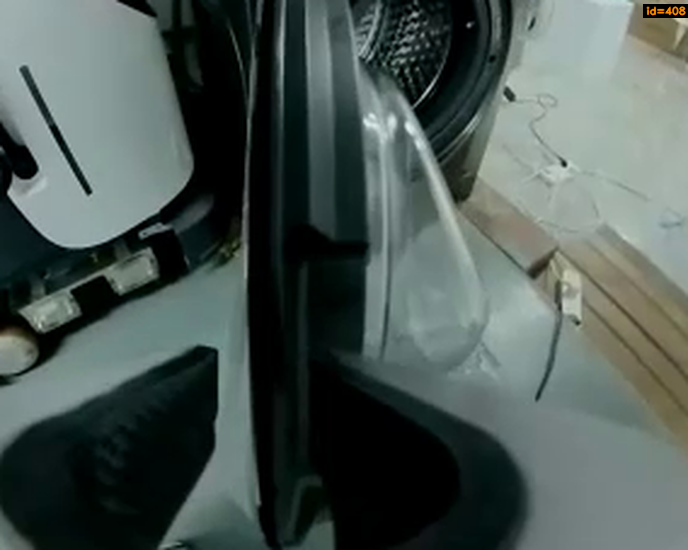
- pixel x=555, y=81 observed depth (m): 2.254
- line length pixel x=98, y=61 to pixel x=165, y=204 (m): 0.317
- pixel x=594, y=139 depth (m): 1.836
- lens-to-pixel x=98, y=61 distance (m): 0.389
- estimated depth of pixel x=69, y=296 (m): 0.643
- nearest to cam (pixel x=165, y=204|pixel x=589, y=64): pixel x=165, y=204
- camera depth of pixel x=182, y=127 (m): 0.630
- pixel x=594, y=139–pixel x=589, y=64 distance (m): 1.080
